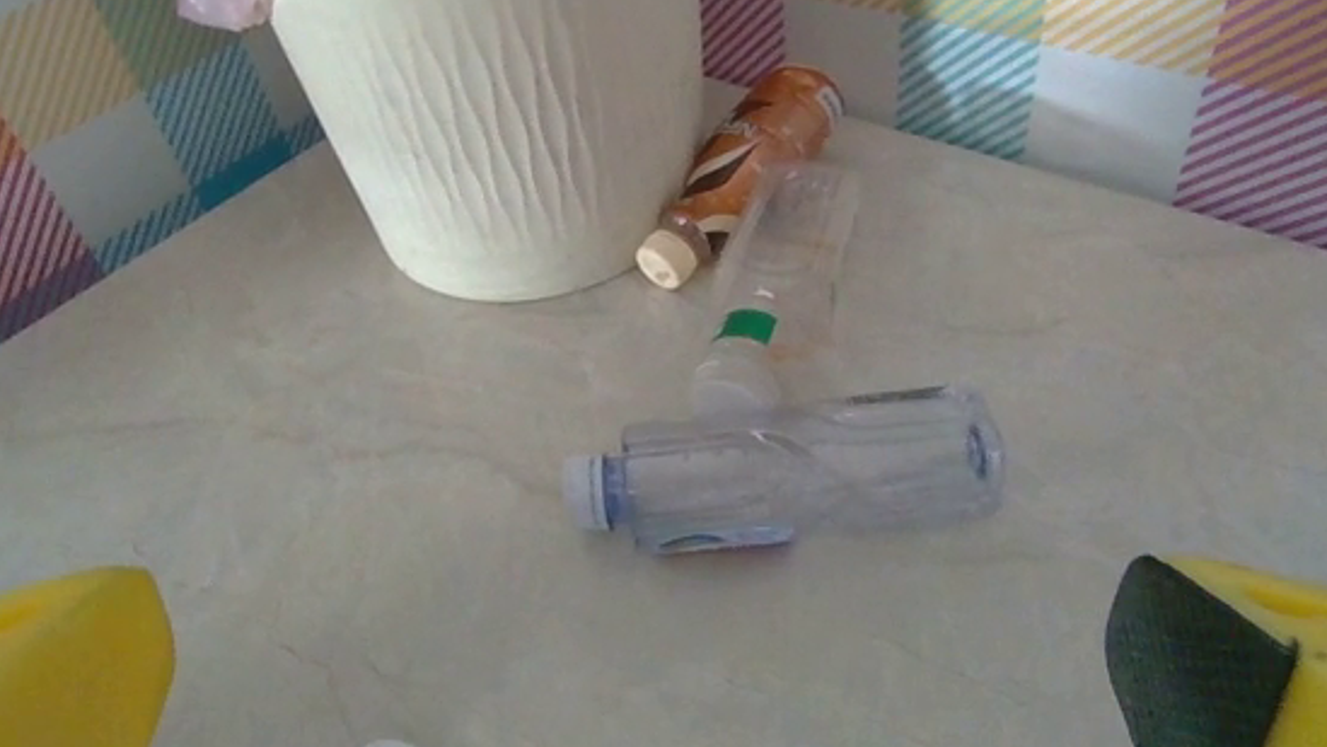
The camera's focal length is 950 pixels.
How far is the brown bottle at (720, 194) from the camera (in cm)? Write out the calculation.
Actual span: about 17.0 cm
Edge pixels: (648, 280), (825, 72)
Span in the image = sqrt((825 - 648)^2 + (280 - 72)^2) = 273 px
Depth = focal length * actual span / span in the image = 950 * 17.0 / 273 = 59.2 cm
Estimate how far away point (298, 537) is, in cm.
45.5
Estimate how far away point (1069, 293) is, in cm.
50.0
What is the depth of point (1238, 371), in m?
0.445
